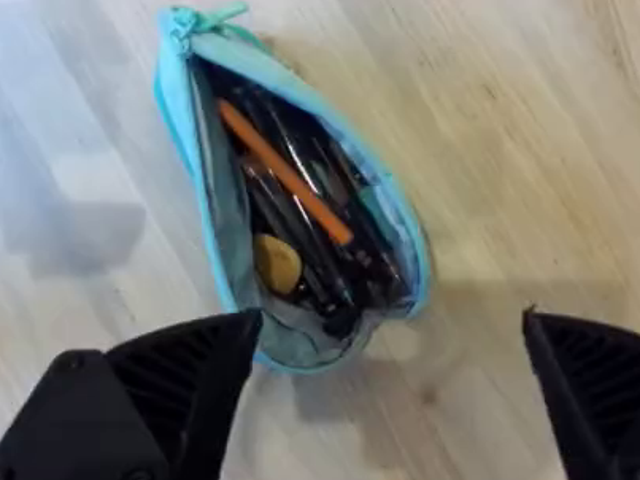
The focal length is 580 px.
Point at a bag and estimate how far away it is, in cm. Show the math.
Pixel: (300, 350)
Opposite edges: (199, 204), (369, 150)
Span in the image = sqrt((369 - 199)^2 + (204 - 150)^2) = 178 px
Actual span: about 9.1 cm
Depth = focal length * actual span / span in the image = 580 * 9.1 / 178 = 29.7 cm
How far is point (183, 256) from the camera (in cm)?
39.1
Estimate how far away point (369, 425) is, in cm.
38.6
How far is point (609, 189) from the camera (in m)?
0.384
